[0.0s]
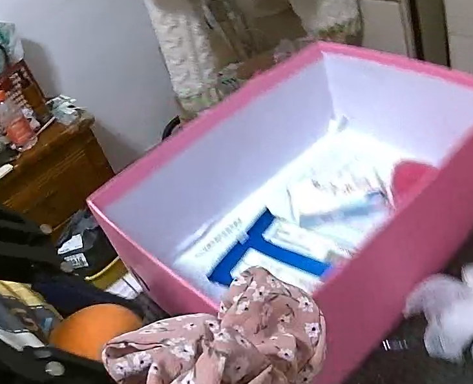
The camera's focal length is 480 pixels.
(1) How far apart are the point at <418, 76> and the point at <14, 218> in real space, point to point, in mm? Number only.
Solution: 342
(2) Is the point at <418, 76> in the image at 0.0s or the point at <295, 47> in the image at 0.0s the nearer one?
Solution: point at <418, 76> in the image at 0.0s
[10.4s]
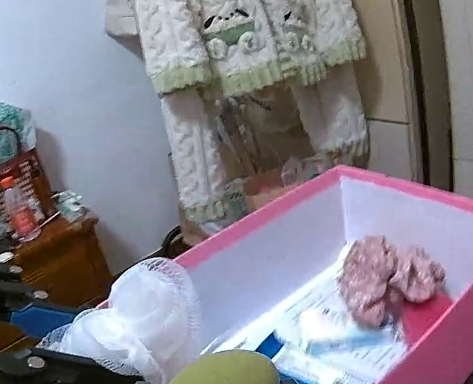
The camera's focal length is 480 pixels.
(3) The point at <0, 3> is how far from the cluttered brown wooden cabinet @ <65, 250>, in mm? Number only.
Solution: 806
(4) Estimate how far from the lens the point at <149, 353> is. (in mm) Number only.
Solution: 183
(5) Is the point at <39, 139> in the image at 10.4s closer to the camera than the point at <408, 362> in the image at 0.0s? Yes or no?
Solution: No.
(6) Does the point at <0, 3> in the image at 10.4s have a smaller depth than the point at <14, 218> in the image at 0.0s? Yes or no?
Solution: No.
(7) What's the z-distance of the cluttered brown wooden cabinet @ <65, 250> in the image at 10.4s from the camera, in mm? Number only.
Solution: 1176
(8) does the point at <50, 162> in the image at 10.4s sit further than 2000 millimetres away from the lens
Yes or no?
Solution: No.
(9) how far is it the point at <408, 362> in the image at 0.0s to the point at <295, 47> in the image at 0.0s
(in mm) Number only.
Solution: 1105
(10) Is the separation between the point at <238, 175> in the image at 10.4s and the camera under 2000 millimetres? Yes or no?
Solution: Yes.
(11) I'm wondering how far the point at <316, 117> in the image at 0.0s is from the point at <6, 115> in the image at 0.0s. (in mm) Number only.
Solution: 911
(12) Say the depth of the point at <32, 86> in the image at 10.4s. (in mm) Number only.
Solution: 1400
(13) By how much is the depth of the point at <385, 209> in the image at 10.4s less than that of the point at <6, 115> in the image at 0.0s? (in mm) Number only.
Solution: 666
